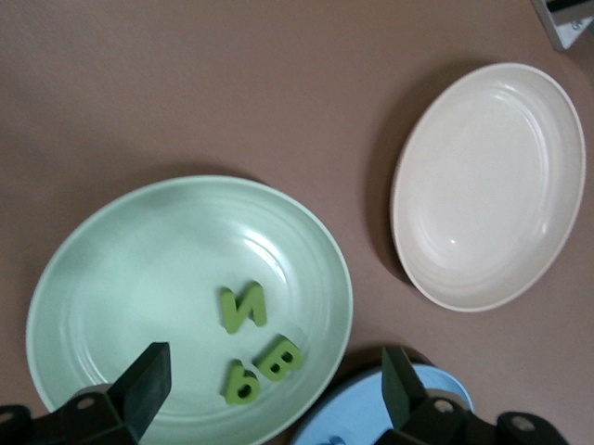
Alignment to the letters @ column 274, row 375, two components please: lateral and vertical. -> Left: 0.4 inches, then down: 2.3 inches.
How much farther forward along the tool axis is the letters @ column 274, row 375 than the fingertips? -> Approximately 3.8 inches.
